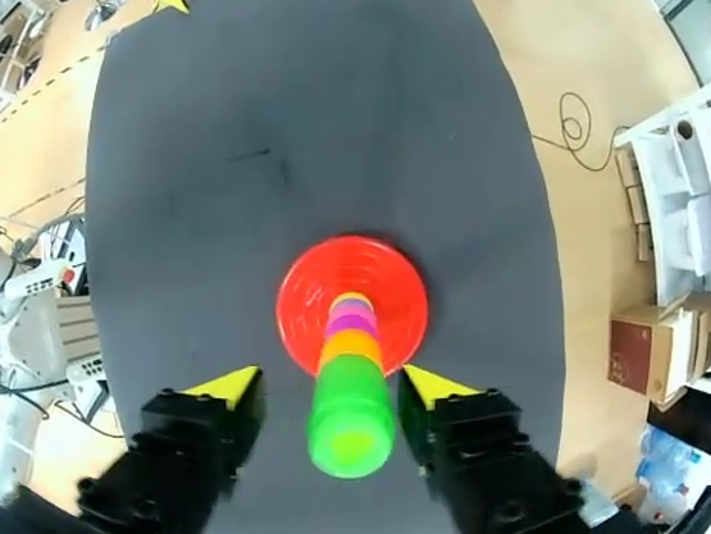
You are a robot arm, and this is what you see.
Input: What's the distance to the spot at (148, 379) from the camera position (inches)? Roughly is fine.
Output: 15 inches
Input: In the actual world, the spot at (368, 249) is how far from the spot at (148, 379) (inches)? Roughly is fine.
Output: 14 inches
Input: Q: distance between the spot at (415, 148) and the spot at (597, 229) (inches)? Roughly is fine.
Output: 47 inches
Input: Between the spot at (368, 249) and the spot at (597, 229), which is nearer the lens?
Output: The spot at (368, 249)
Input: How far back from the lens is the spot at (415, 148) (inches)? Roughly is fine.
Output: 15 inches
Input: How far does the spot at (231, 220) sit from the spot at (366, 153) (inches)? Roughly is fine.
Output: 7 inches
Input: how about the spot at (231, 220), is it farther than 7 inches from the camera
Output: Yes
